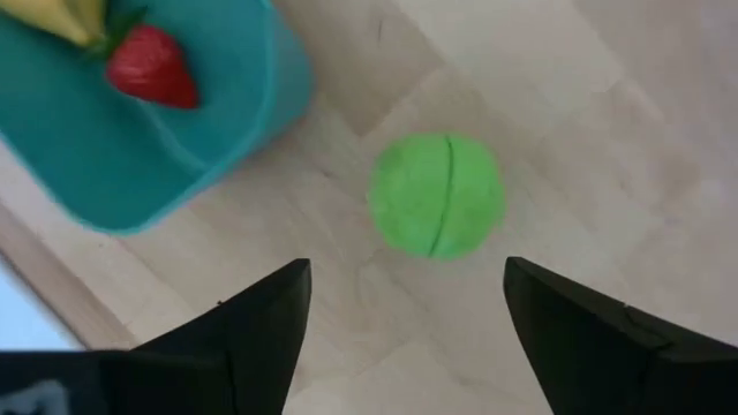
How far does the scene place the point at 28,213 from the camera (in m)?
0.21

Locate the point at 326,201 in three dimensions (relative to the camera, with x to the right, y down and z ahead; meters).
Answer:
(-0.019, -0.003, 0.173)

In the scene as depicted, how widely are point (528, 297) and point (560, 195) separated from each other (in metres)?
0.08

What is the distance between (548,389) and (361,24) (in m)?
0.14

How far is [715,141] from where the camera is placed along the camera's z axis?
0.14m

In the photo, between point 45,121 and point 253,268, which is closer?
point 45,121

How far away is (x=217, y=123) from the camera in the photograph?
0.17 metres

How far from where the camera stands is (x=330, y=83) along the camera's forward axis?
0.16m

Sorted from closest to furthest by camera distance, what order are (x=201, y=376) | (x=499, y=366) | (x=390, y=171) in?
(x=201, y=376) < (x=390, y=171) < (x=499, y=366)

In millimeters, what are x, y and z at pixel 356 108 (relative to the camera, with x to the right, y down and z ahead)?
(-5, -42, 158)

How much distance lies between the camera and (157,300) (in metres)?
0.21

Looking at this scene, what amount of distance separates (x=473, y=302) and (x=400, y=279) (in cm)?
3.5

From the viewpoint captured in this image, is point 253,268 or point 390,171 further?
point 253,268

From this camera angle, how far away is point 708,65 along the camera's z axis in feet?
0.43

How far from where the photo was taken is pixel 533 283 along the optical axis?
0.09m

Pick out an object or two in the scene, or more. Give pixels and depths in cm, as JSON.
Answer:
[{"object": "teal tub", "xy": [137, 137], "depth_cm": 17.2}, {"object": "green ball", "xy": [436, 195], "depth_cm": 12.4}]

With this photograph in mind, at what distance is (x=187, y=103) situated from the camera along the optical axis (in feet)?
0.53

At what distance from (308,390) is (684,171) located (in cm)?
20.2
